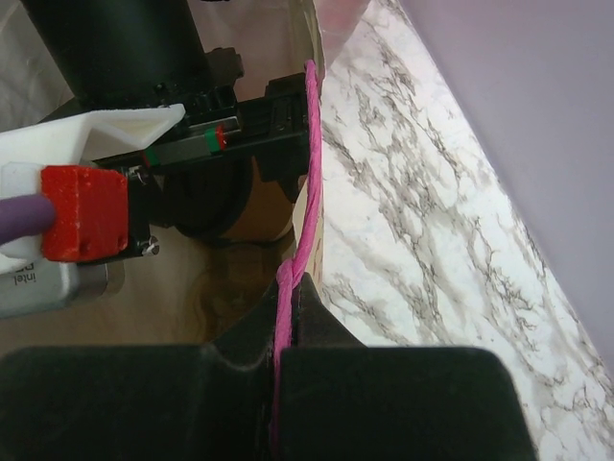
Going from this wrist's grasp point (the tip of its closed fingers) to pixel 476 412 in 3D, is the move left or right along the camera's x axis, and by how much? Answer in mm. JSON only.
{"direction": "right", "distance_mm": 20}

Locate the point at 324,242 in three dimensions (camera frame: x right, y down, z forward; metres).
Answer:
(0.018, 0.012, 0.445)

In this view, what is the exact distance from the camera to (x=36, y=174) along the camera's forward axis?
7.7 cm

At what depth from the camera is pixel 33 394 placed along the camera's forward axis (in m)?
0.032

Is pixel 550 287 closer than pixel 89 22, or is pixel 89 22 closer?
pixel 89 22

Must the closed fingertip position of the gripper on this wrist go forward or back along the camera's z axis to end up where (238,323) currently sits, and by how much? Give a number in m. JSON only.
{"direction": "back", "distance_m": 0.054}

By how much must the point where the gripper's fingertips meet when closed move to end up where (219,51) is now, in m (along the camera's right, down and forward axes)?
(-0.036, -0.103, 0.023)

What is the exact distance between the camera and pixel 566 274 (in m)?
0.551

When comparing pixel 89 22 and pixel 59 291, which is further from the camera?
pixel 89 22

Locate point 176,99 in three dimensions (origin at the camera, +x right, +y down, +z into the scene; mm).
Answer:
(-48, -48, 136)

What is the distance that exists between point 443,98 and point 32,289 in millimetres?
619

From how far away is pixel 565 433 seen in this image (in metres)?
0.486

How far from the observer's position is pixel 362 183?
48.8cm

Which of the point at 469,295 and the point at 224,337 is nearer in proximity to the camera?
the point at 224,337

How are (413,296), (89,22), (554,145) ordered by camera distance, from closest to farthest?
(89,22)
(413,296)
(554,145)

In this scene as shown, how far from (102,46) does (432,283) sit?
439 mm

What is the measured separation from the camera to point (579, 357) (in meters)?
0.533

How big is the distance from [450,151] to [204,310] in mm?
419

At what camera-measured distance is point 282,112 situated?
0.488ft

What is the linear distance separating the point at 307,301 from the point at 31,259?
6.9 cm

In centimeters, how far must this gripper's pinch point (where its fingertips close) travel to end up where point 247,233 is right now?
21.0

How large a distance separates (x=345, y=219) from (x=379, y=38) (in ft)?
1.029

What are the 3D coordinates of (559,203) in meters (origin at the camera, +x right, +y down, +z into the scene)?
(0.352, -0.041, 0.525)

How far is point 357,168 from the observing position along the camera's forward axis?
49.3cm

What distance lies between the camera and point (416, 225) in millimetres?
500

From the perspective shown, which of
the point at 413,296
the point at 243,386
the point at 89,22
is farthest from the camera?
the point at 413,296

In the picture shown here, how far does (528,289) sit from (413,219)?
0.205 meters
